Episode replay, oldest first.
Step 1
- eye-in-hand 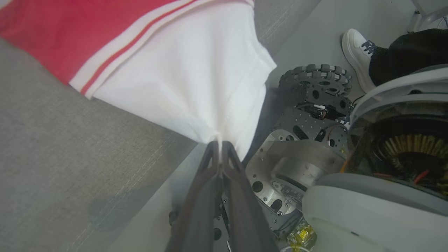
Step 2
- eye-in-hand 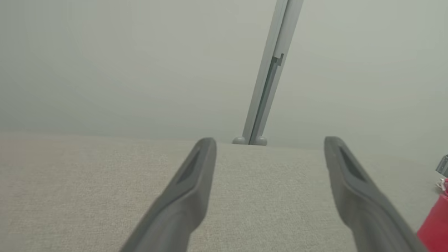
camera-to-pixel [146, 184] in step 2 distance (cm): 33.2
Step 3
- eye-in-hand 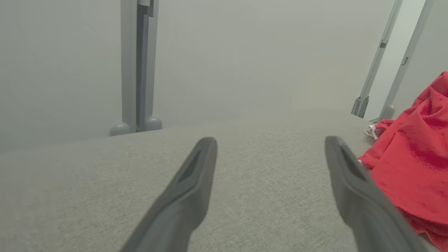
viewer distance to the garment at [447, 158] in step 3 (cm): 24.5
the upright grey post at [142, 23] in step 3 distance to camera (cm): 56.7
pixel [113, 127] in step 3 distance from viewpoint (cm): 61.4
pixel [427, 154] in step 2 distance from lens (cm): 99.6
